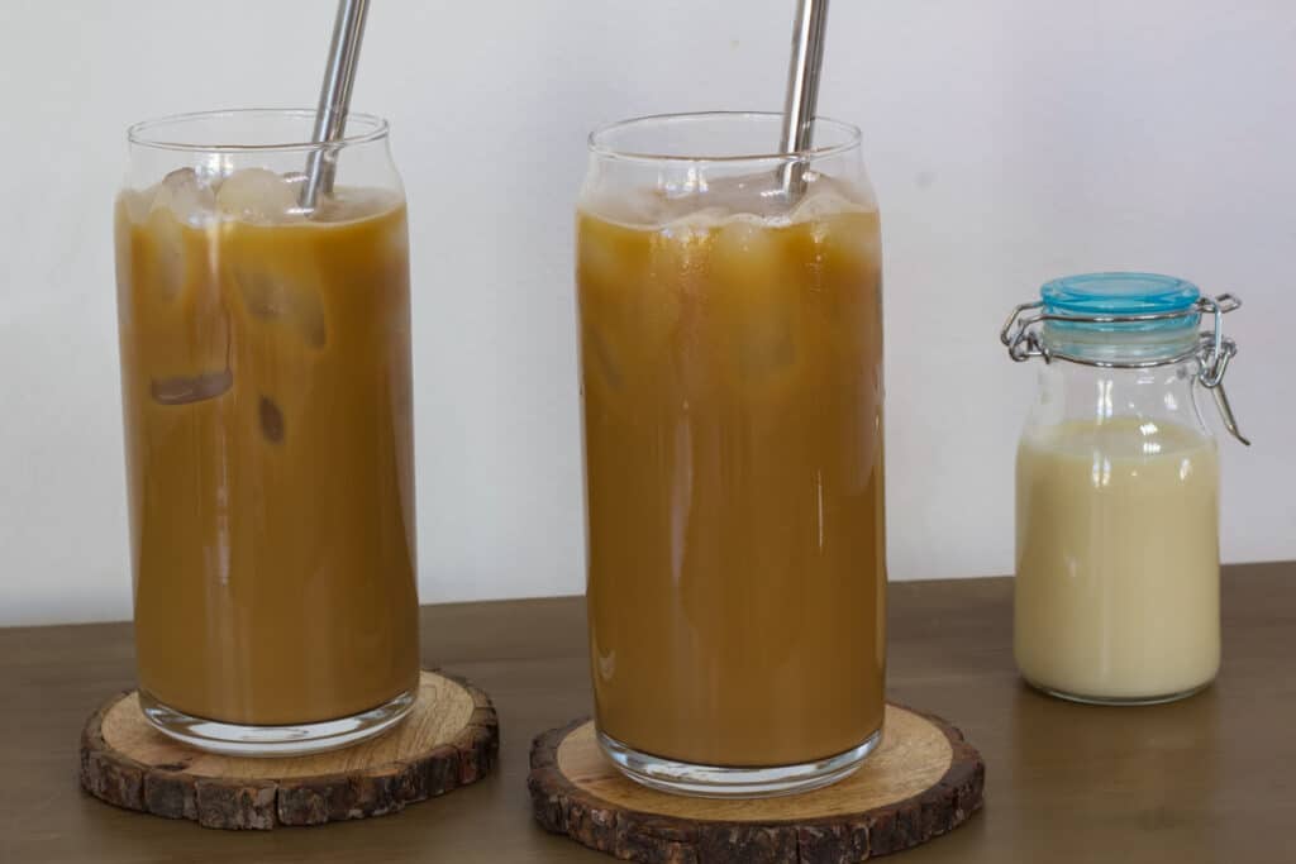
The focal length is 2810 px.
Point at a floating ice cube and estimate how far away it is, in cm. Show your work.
Position in the image: (282, 304)
Endpoints: (236, 271), (327, 332)
Size in pixels = sqrt((327 - 236)^2 + (332 - 271)^2) = 110 px
Actual size ≈ 2.7 cm
Depth = focal length * actual size / size in pixels = 2810 * 2.7 / 110 = 69.0 cm
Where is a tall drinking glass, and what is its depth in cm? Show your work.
Position in the image: (733, 450)
Endpoints: (722, 114), (743, 793)
Size in pixels = sqrt((743 - 722)^2 + (793 - 114)^2) = 679 px
Actual size ≈ 16.1 cm
Depth = focal length * actual size / size in pixels = 2810 * 16.1 / 679 = 66.6 cm
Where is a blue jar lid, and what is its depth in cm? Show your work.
Position in the image: (1118, 305)
Endpoints: (1043, 311), (1200, 316)
Size in pixels = sqrt((1200 - 1043)^2 + (316 - 311)^2) = 157 px
Actual size ≈ 4.3 cm
Depth = focal length * actual size / size in pixels = 2810 * 4.3 / 157 = 77.0 cm
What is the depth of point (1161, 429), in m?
0.77
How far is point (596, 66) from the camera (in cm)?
86.9
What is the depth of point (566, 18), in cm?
86.5
